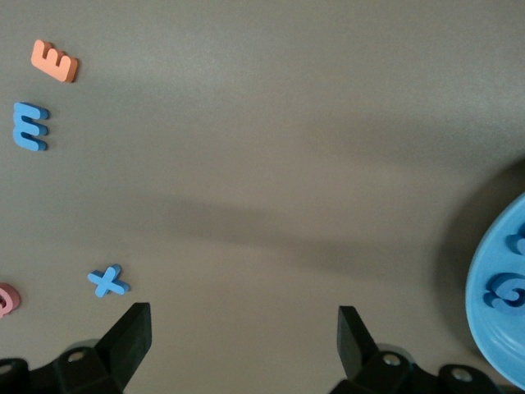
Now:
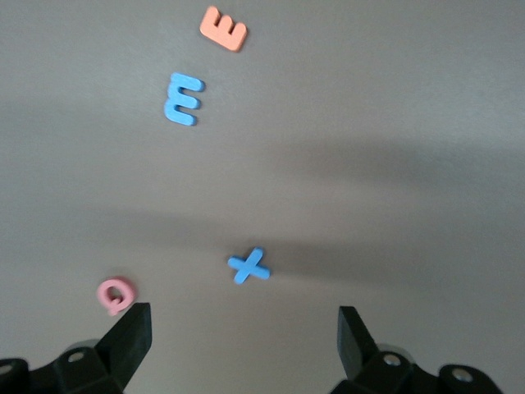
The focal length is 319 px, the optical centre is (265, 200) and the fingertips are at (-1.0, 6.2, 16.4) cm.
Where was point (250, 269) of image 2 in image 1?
[108, 285]
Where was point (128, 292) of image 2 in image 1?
[9, 298]
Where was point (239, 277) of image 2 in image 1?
[99, 291]
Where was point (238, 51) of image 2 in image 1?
[71, 81]
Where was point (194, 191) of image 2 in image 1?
[53, 210]
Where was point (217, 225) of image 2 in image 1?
[76, 242]
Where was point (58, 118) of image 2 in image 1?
out of view
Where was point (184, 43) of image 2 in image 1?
[23, 74]
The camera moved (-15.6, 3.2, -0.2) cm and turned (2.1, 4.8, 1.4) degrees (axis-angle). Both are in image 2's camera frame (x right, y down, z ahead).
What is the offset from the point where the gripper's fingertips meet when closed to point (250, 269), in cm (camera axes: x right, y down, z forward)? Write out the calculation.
Same point in image 1: (108, 285)
Lens distortion: small
Without the rotation = (108, 285) rotated by (-2.1, -4.8, -1.4) degrees = (74, 306)
Shift in x = 74 − 250 = -176 px
Pixels from centre = 74 − 265 = -191 px
Depth = (focal length × move right − pixels from centre × move ahead) / shift = (319 × (-15.6) − (-191) × (-0.2)) / (-176) = (-4976.4 − 38.2) / (-176) = -5014.6 / (-176) = 28.5 cm
Right of the camera = (x − centre x) × depth / focal length = (250 − 265) × 28.5 / 319 = -1.3 cm
Down from the camera = (y − centre y) × depth / focal length = (269 − 200) × 28.5 / 319 = 6.2 cm
From the fingertips = (right, down, depth) − fingertips = (-1.3, 6.2, 28.5) − (-1.0, 6.2, 16.4) = (-0.3, 0.0, 12.1) cm
Would the fingertips close on that exact spot? no
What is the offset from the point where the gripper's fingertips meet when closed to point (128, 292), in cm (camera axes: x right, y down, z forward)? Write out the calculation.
Same point in image 1: (9, 298)
Lens distortion: small
Without the rotation = (9, 298) rotated by (-2.1, -4.8, -1.4) degrees = (-39, 326)
Shift in x = -39 − 128 = -167 px
Pixels from centre = -39 − 265 = -304 px
Depth = (focal length × move right − pixels from centre × move ahead) / shift = (319 × (-15.6) − (-304) × (-0.2)) / (-167) = (-4976.4 − 60.8) / (-167) = -5037.2 / (-167) = 30.2 cm
Right of the camera ≈ -13.1 cm
Down from the camera ≈ 8.8 cm
From the fingertips = (right, down, depth) − fingertips = (-13.1, 8.8, 30.2) − (-1.0, 6.2, 16.4) = (-12.1, 2.6, 13.8) cm
Would the fingertips close on that exact spot? no
